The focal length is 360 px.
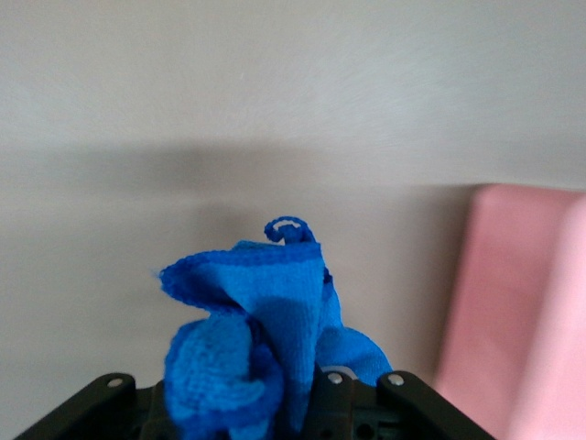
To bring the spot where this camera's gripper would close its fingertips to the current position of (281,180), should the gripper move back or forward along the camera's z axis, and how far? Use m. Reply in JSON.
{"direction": "forward", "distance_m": 0.070}

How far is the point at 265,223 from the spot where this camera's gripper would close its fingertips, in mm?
98

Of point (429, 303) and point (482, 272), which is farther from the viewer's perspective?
point (429, 303)

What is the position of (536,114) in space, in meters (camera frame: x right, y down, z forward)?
(0.154, -0.069, 0.225)

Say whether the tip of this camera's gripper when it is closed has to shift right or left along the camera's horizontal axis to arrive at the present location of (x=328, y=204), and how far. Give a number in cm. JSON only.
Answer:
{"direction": "right", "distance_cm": 3.3}

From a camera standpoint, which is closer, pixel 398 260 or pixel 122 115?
pixel 122 115

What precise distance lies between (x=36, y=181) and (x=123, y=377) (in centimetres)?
19.2

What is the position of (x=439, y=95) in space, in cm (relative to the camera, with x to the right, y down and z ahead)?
(9.0, -7.9, 22.2)

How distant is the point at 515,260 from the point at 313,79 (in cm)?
15.9

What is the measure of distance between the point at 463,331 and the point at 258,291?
18.3 cm

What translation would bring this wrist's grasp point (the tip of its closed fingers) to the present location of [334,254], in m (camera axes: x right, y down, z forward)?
(0.038, -0.037, 0.083)

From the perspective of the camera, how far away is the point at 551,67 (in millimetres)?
218

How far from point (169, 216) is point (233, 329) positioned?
0.150m

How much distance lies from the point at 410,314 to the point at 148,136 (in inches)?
8.65

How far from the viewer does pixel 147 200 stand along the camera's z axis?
0.777 ft

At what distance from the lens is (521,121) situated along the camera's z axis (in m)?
0.226

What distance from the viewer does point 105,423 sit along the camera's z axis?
94mm

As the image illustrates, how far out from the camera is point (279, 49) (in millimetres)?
214

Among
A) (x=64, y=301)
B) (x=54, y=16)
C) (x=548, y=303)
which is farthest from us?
(x=64, y=301)

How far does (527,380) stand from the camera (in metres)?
0.191

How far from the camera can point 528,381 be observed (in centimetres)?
19.1

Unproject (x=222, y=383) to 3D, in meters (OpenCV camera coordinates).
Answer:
(-0.019, 0.043, 0.093)

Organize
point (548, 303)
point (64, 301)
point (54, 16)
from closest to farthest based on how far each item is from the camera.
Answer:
point (548, 303)
point (54, 16)
point (64, 301)

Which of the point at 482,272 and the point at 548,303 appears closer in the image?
the point at 548,303

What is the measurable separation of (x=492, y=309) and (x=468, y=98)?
0.132 m

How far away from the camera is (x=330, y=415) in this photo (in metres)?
0.091

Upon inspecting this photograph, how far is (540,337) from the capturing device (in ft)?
0.604
